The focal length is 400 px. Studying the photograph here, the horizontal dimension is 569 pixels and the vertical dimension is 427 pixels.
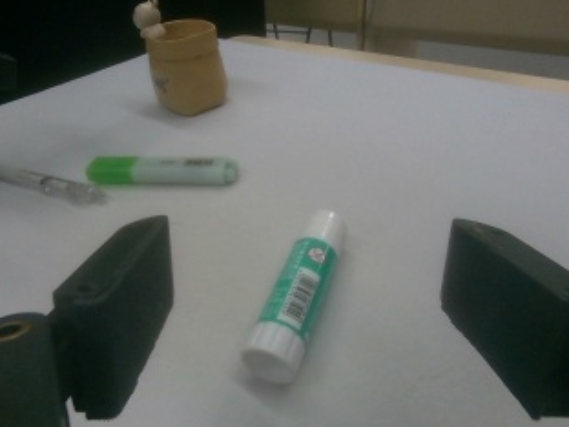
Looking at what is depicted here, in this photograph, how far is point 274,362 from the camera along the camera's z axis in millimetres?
166

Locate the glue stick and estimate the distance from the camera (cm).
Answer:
[298, 294], 18.4 cm

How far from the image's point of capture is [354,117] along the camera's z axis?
15.01 inches

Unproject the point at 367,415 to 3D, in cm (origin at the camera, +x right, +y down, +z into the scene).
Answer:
(3.4, 8.4, 16.6)

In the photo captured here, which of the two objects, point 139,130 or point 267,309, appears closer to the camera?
point 267,309

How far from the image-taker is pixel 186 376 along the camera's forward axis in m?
0.183

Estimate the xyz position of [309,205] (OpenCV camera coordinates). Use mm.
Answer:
(17, -6, 279)

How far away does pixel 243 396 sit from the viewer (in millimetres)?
174

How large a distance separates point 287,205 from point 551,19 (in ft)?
5.443

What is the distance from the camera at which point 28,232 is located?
27.5 cm

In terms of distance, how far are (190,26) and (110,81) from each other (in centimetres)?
16.5

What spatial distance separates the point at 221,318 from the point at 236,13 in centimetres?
130.4

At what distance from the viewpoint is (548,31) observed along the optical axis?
147.3 centimetres

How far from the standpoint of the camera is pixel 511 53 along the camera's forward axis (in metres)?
1.693

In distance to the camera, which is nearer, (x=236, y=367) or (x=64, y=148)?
(x=236, y=367)

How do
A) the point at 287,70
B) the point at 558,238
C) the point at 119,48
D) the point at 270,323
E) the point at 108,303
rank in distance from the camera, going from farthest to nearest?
the point at 119,48 > the point at 287,70 > the point at 558,238 > the point at 270,323 > the point at 108,303

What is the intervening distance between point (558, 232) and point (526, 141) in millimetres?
115

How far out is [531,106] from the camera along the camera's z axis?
1.235ft
